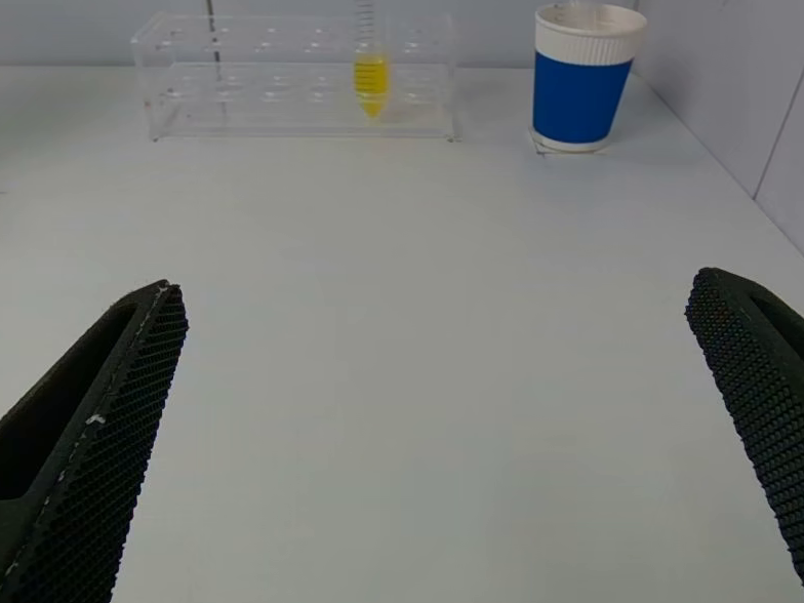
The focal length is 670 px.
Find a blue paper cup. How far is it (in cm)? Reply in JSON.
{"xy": [588, 34], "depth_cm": 44.1}
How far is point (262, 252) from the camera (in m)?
0.391
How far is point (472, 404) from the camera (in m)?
0.297
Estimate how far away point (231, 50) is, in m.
0.647
